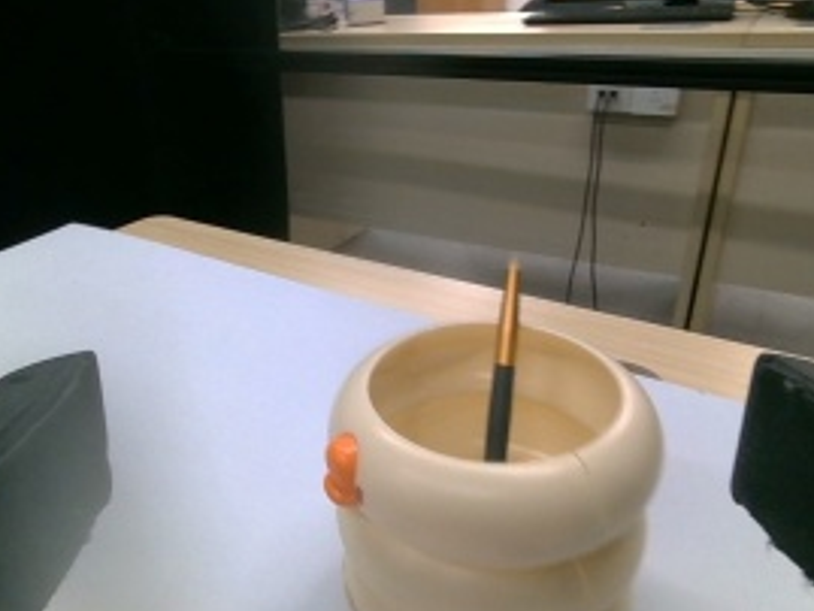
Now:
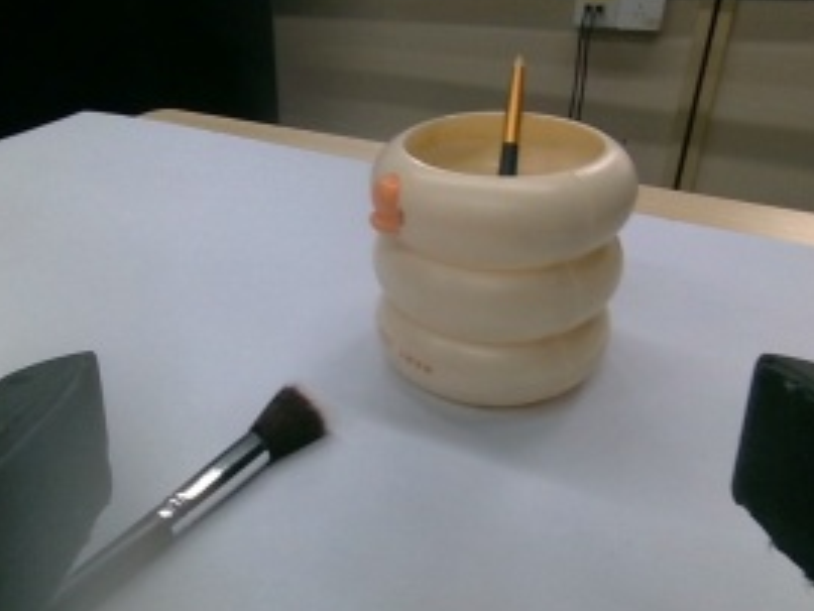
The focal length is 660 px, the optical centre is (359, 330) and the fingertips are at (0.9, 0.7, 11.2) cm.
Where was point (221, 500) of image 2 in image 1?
out of view
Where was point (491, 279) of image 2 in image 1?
[474, 574]
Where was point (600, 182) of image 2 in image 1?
[614, 462]
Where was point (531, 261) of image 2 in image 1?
[524, 562]
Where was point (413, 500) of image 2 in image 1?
out of view
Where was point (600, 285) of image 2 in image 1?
[616, 575]
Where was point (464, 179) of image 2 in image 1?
[437, 458]
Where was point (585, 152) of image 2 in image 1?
[597, 409]
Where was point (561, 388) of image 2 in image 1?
out of view
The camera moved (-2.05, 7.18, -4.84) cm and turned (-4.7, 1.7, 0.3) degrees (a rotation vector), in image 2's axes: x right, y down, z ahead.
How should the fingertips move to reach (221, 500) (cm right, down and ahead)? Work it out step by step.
Match in image 1: out of view, so can't triangulate
Depth by eye ≈ 23.9 cm
Right of the camera = (x − centre x) × depth / focal length = (221 − 359) × 23.9 / 660 = -5.0 cm
Down from the camera = (y − centre y) × depth / focal length = (500 − 330) × 23.9 / 660 = 6.2 cm
From the fingertips = (right, down, depth) − fingertips = (-5.0, 6.2, 23.9) − (0.9, 0.7, 11.2) = (-5.9, 5.5, 12.7) cm
Would the fingertips close on that exact spot? no
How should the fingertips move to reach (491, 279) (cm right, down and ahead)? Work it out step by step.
Match in image 1: (474, 574)
Lens distortion: small
With the camera's turn undone = (474, 574) rotated by (4.7, -1.7, -0.3) degrees = (452, 513)
Shift in y = 513 − 279 = 234 px
Pixels from centre = 513 − 330 = 183 px
Depth = (focal length × move down − pixels from centre × move ahead) / shift = (660 × 7.18 − 183 × (-4.84)) / 234 = (4738.8 − (-885.72)) / 234 = 5624.52 / 234 = 24.0 cm
Right of the camera = (x − centre x) × depth / focal length = (491 − 359) × 24.0 / 660 = 4.8 cm
Down from the camera = (y − centre y) × depth / focal length = (279 − 330) × 24.0 / 660 = -1.9 cm
From the fingertips = (right, down, depth) − fingertips = (4.8, -1.9, 24.0) − (0.9, 0.7, 11.2) = (3.9, -2.6, 12.8) cm
Would the fingertips close on that exact spot? no
